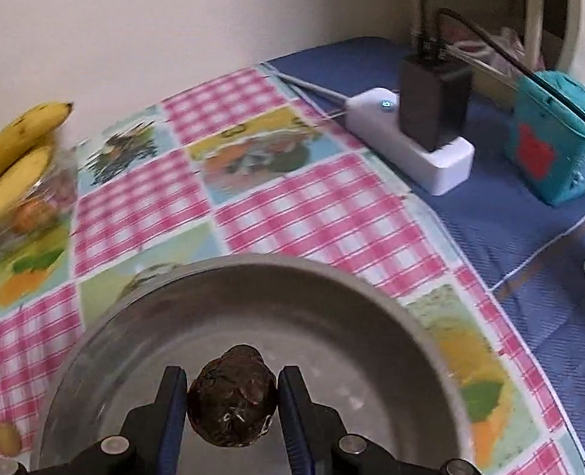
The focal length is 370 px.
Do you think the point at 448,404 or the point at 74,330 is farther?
the point at 74,330

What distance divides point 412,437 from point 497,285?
11.2 cm

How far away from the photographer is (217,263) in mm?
209

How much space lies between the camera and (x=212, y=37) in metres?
0.402

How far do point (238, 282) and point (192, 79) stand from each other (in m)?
0.329

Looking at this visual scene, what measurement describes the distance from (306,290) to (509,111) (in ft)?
1.031

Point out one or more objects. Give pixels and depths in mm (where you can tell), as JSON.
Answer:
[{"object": "steel bowl", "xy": [170, 315], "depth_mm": 209}, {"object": "charger", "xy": [420, 131], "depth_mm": 252}, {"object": "teal gadget", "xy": [556, 149]}, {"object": "dark wrinkled fruit", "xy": [231, 404], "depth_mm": 98}]

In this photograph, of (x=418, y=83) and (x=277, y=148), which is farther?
(x=277, y=148)

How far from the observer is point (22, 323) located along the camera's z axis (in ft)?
0.754

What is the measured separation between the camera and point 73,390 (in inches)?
6.86

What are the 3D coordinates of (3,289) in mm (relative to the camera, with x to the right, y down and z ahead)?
(-266, 41, 258)

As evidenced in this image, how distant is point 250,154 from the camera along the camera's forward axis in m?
0.311

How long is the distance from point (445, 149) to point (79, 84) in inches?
15.74

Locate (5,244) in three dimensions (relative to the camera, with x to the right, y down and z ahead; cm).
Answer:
(-29.2, -0.1, 29.1)

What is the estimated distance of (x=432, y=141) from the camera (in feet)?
0.806

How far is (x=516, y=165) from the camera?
0.886 feet

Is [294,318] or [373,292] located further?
[294,318]

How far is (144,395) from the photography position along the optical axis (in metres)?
0.192
